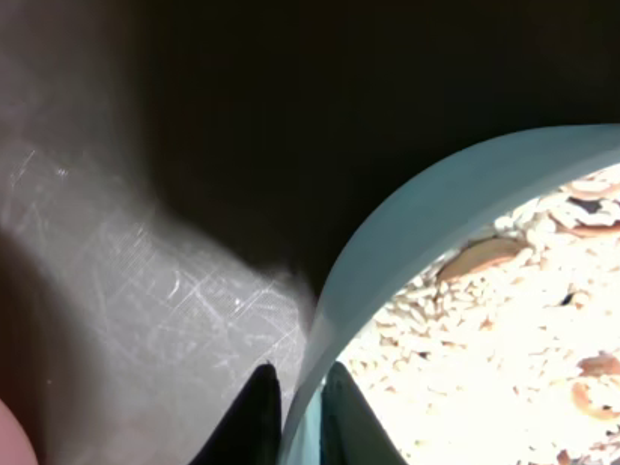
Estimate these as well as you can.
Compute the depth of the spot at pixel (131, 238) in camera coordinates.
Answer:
It's about 10.9 centimetres away.
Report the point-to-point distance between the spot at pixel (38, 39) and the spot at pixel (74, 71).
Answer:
Straight line: 0.8 centimetres.
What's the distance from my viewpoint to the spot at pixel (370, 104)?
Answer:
Its depth is about 10.1 centimetres.
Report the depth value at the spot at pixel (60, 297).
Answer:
It's 11.4 centimetres away.
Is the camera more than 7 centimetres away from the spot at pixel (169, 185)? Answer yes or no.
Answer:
yes
